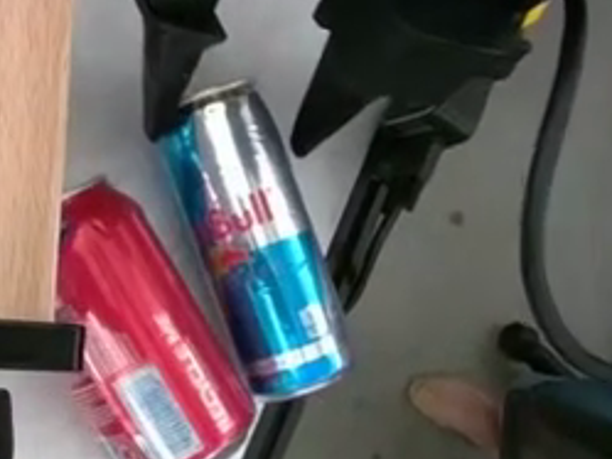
Can you tell how far the spot at pixel [328, 450] is from the camera in cm? -> Approximately 129 centimeters.
How much farther into the scene does the spot at pixel [527, 99] lie than the spot at pixel [3, 295] in cm? -> Approximately 135 centimeters.
Identify whichever of the spot at pixel [173, 23] and the spot at pixel [519, 150] lies farther from the camera. -> The spot at pixel [519, 150].
I'm checking: the spot at pixel [156, 425] further than 70 centimeters from the camera? -> No.
From the camera, how far is the spot at pixel [463, 389] in cm? -> Approximately 137 centimeters.
How much distance lies between the spot at pixel [519, 150] and the spot at pixel [156, 425], point to point in cm? -> Approximately 132 centimeters.
